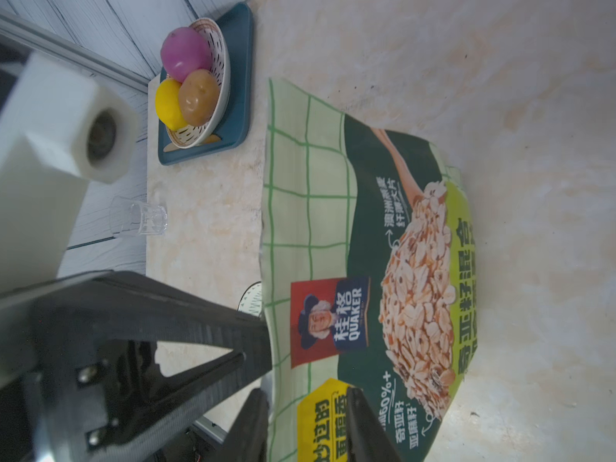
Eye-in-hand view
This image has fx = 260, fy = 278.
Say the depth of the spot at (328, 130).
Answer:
The depth is 11.7 centimeters.
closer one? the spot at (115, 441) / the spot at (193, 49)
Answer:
The spot at (115, 441).
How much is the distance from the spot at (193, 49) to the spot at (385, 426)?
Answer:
About 52.8 centimeters apart.
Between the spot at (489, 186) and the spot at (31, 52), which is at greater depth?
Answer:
My answer is the spot at (489, 186).
